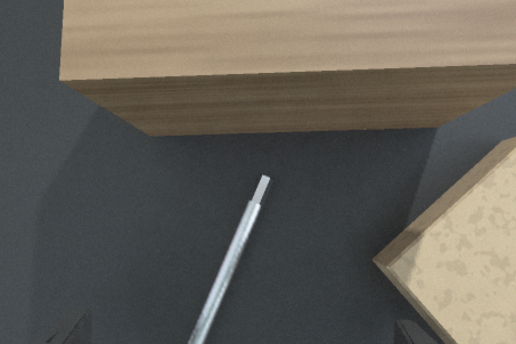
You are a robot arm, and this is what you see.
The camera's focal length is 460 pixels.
Q: Self-check: in my camera frame, up or down to aim at the box seen at (507,261)?
A: up
Q: Distance, please: fingertips to the screwdriver.
A: 0.6in
Q: By how much should the gripper move forward to bring its tips level with the spot at pixel (358,308)?
A: 0.6in
Q: How far laterally do the gripper fingers have to travel to be aligned with the box seen at (507,261)?
A: 3.1in right
Q: Can you see if the spot at pixel (358,308) is left of the fingertips? (Y/N)
A: N
